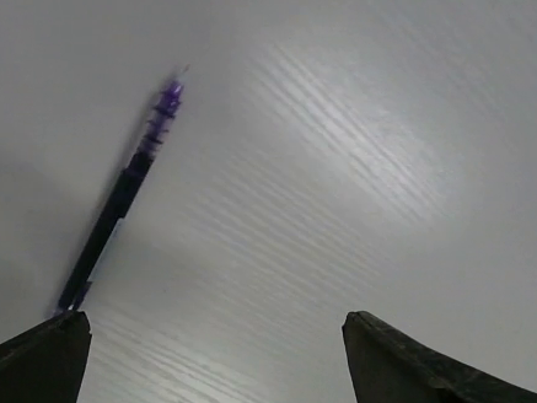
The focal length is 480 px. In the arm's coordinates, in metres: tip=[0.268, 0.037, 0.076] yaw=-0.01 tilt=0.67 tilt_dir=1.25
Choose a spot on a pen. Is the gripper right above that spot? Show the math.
Pen: at (133, 175)
Where the gripper would land: (186, 268)
Offset right in the picture ≈ -0.019 m
Offset up in the picture ≈ 0.041 m
Picture right, in the arm's axes = (cos(yaw), sin(yaw)) = (cos(-0.01), sin(-0.01)) = (1.000, -0.010)
Picture up, in the arm's axes = (-sin(yaw), cos(yaw)) = (0.010, 1.000)
Move = offset right × picture right + offset up × picture up = -0.019 × (1.000, -0.010) + 0.041 × (0.010, 1.000) = (-0.019, 0.041) m
New position = tip + move = (0.268, 0.037) + (-0.019, 0.041) = (0.249, 0.078) m
Distance to move = √((-0.019)² + 0.041²) = 0.045 m
Lined up (within 0.02 m)? 0.045 ≥ 0.02, so no
